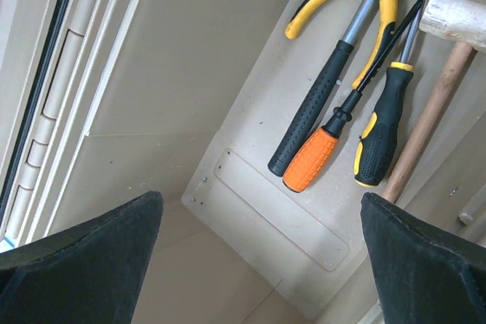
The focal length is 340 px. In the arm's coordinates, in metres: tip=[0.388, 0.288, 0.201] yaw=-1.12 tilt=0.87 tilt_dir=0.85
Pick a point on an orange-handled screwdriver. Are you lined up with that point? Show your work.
Orange-handled screwdriver: at (310, 159)
Going straight down, the gripper lands at: (348, 164)
Gap right in the picture ≈ -0.029 m
Gap up in the picture ≈ 0.005 m
Picture right, in the arm's axes = (cos(yaw), sin(yaw)) = (cos(-1.12), sin(-1.12)) = (0.436, -0.900)
Picture up, in the arm's axes = (-sin(yaw), cos(yaw)) = (0.900, 0.436)
Move = gap right · picture right + gap up · picture up = -0.029 · (0.436, -0.900) + 0.005 · (0.900, 0.436) = (-0.008, 0.028) m
New position = tip + move = (0.388, 0.288) + (-0.008, 0.028) = (0.380, 0.316) m
Length of the move = √((-0.008)² + 0.028²) = 0.029 m
Lined up (within 0.02 m)? 0.029 ≥ 0.02, so no
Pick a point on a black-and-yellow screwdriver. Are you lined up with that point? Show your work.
Black-and-yellow screwdriver: at (381, 126)
Going straight down, the gripper lands at: (348, 164)
Gap right in the picture ≈ 0.031 m
Gap up in the picture ≈ 0.035 m
Picture right, in the arm's axes = (cos(yaw), sin(yaw)) = (cos(-1.12), sin(-1.12)) = (0.436, -0.900)
Picture up, in the arm's axes = (-sin(yaw), cos(yaw)) = (0.900, 0.436)
Move = gap right · picture right + gap up · picture up = 0.031 · (0.436, -0.900) + 0.035 · (0.900, 0.436) = (0.045, -0.013) m
New position = tip + move = (0.388, 0.288) + (0.045, -0.013) = (0.433, 0.275) m
Length of the move = √(0.045² + (-0.013)²) = 0.047 m
Lined up (within 0.02 m)? 0.047 ≥ 0.02, so no
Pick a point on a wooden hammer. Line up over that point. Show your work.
Wooden hammer: at (481, 25)
Going straight down, the gripper lands at: (348, 164)
Gap right in the picture ≈ 0.096 m
Gap up in the picture ≈ 0.105 m
Picture right, in the arm's axes = (cos(yaw), sin(yaw)) = (cos(-1.12), sin(-1.12)) = (0.436, -0.900)
Picture up, in the arm's axes = (-sin(yaw), cos(yaw)) = (0.900, 0.436)
Move = gap right · picture right + gap up · picture up = 0.096 · (0.436, -0.900) + 0.105 · (0.900, 0.436) = (0.136, -0.041) m
New position = tip + move = (0.388, 0.288) + (0.136, -0.041) = (0.524, 0.247) m
Length of the move = √(0.136² + (-0.041)²) = 0.142 m
Lined up before moving (within 0.02 m)? 0.142 ≥ 0.02, so no
